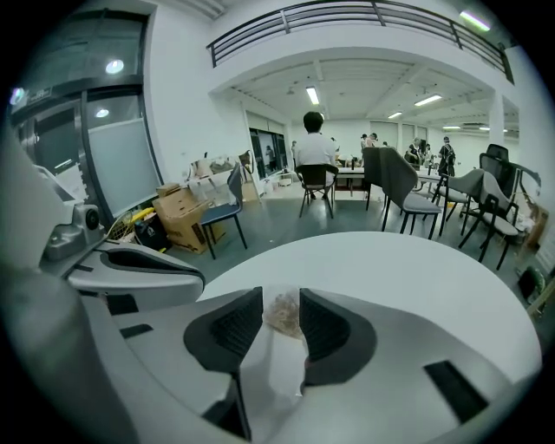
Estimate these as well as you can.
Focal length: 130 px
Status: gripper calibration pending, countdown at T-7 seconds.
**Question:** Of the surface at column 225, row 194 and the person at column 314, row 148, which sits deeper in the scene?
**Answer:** the surface at column 225, row 194

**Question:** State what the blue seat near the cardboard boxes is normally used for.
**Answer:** It is a chair, normally used for sitting on.

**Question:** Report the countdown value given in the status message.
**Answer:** T-7 seconds

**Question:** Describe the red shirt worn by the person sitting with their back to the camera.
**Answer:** The shirt that person is wearing is white, not red.

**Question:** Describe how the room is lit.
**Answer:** The room is brightly lit by white ceiling lights, while it looks dark beyond the windows on the left.

